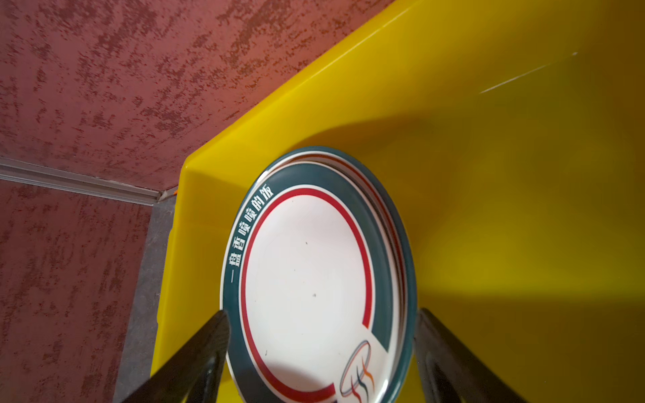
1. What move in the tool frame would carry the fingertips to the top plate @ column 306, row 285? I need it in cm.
Left 1.0cm / down 4.8cm / forward 6.6cm.
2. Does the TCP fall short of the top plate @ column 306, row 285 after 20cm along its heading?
No.
